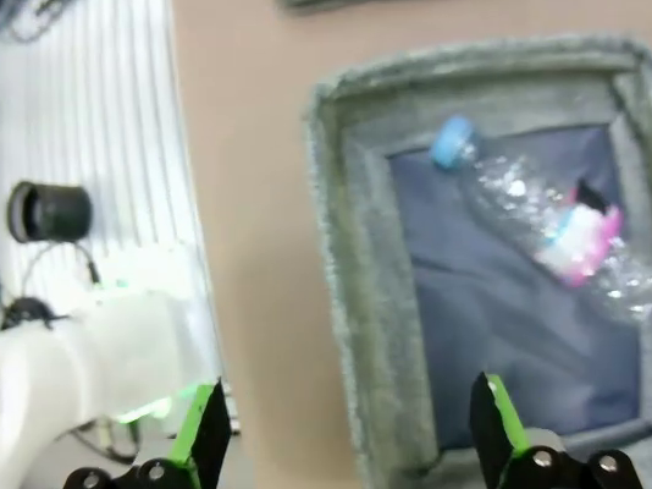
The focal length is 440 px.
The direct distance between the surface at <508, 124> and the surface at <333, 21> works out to 6.0 inches.
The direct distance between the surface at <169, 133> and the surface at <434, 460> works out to 18.3 inches.
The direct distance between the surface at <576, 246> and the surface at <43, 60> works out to 30.5 inches.
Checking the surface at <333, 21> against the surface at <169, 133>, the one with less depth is the surface at <333, 21>.
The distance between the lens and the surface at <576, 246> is 8.9 inches.
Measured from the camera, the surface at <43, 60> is 23.5 inches away.
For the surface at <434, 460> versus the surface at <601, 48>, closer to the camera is the surface at <601, 48>.
